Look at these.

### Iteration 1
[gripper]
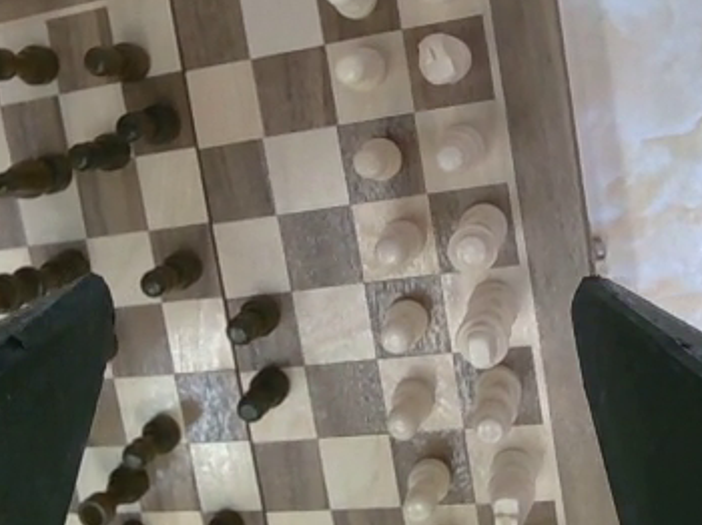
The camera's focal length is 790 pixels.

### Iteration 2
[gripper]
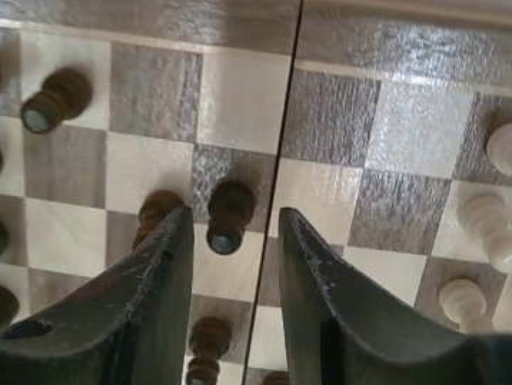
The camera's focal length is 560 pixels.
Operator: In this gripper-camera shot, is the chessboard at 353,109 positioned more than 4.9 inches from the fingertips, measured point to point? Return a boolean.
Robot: false
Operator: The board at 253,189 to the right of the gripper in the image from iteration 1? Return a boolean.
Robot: false
